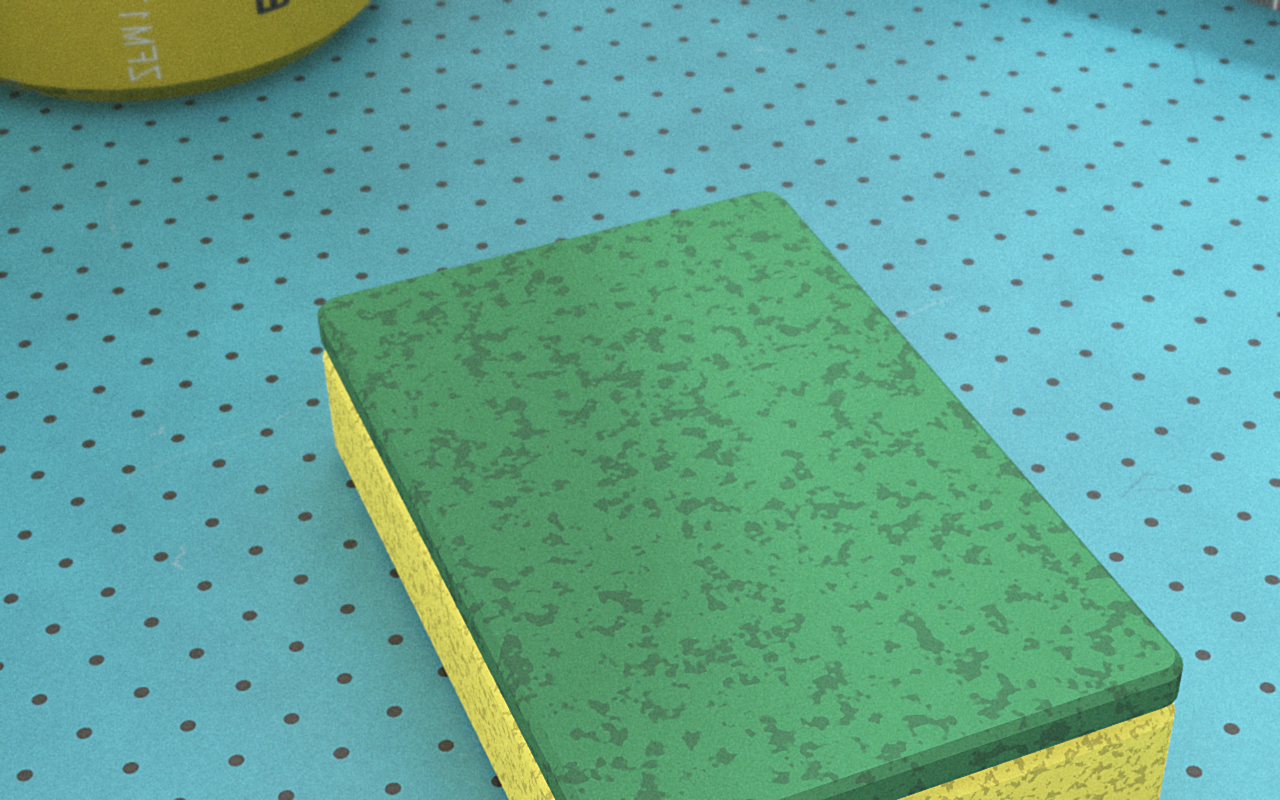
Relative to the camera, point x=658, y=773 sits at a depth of 22.8 cm.
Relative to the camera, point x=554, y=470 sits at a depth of 26.6 cm.
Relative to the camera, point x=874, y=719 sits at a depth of 23.3 cm.
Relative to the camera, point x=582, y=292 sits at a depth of 29.5 cm.
